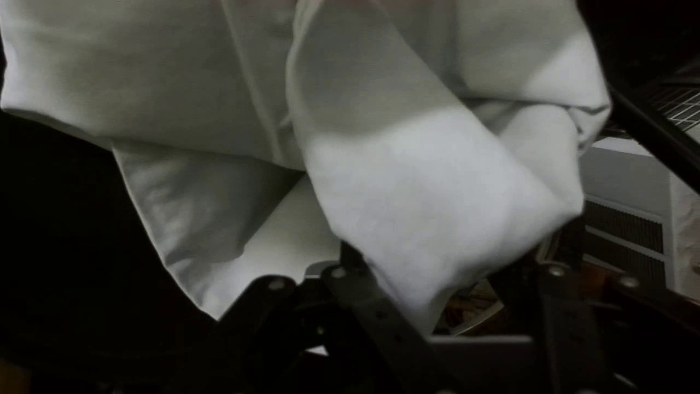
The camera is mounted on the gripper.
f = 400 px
1. Which of the surface at (192,34) and the surface at (222,155) is at the greater distance from the camera?
[A] the surface at (192,34)
[B] the surface at (222,155)
B
2. Ranking the surface at (266,34) and the surface at (149,209) by distance from the camera, which comes out farther?
[A] the surface at (149,209)
[B] the surface at (266,34)
A
3. How far does the surface at (297,287) lie from the point of view of this shot?
[A] 5 in
[B] 8 in
A
4. From the camera, how far is the surface at (315,278)?
[A] 11 in
[B] 7 in
[C] 16 in
[D] 5 in
D
